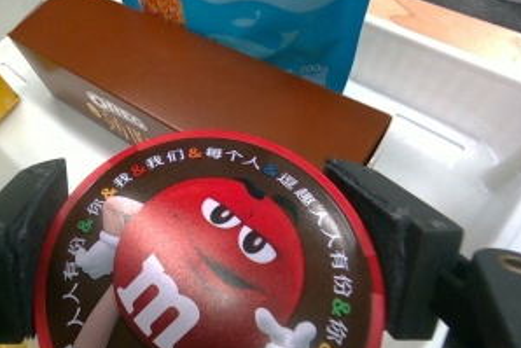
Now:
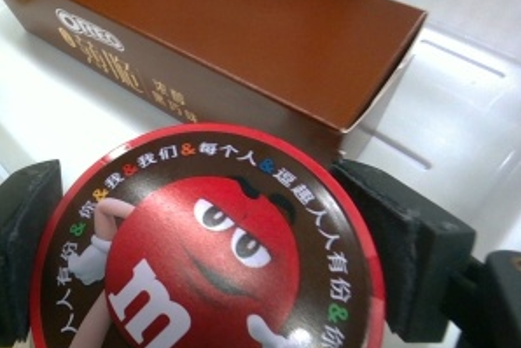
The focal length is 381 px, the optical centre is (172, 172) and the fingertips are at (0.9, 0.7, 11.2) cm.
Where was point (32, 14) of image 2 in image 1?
[57, 82]
